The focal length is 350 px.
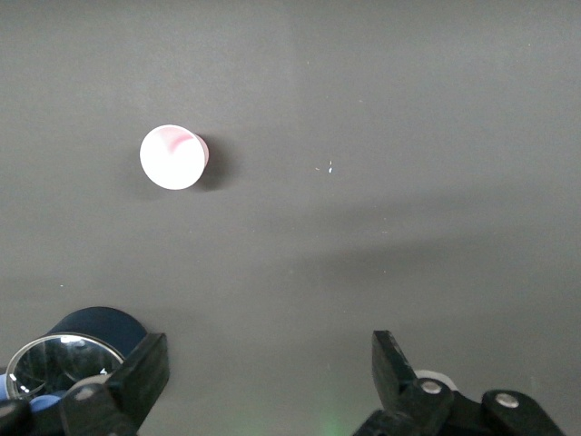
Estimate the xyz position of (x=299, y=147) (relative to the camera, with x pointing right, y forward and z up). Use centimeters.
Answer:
(0.8, 49.7, 10.5)

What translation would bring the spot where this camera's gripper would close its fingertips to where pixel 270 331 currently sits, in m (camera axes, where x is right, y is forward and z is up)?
(-0.026, 0.406, -0.115)

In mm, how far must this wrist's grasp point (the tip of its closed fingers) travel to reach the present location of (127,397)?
65

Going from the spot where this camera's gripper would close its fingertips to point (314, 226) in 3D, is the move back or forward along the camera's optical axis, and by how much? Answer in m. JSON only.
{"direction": "forward", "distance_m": 0.364}

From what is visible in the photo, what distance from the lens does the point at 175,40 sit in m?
0.455

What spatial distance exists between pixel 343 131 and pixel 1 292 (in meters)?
0.568

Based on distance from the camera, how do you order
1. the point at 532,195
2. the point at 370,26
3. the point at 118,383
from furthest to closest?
the point at 532,195 > the point at 370,26 > the point at 118,383

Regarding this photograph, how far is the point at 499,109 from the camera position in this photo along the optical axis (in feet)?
1.627

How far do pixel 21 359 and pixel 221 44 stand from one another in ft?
1.642

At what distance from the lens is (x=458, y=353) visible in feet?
1.959

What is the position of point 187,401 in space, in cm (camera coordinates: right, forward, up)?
(-18.1, 59.7, -30.8)

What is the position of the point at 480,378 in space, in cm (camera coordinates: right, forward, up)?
(32.9, 61.2, -27.5)

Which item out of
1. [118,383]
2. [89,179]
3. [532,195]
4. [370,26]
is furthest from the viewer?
[532,195]

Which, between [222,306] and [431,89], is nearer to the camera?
[431,89]

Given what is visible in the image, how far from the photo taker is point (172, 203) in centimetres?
51.0

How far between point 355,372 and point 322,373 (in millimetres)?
56

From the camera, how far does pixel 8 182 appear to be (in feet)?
1.613

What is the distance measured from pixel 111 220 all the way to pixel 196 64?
0.831 feet

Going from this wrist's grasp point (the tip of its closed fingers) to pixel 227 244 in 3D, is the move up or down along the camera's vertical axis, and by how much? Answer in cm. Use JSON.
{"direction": "up", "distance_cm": 2.8}

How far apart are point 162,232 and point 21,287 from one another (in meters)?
0.235

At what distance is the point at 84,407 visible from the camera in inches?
3.97

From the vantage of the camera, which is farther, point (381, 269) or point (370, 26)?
point (381, 269)

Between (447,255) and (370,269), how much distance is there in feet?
0.401

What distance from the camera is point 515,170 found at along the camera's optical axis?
1.705 feet

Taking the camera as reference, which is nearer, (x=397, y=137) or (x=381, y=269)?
(x=397, y=137)

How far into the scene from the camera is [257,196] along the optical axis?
0.513 metres

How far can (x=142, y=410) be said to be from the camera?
126mm
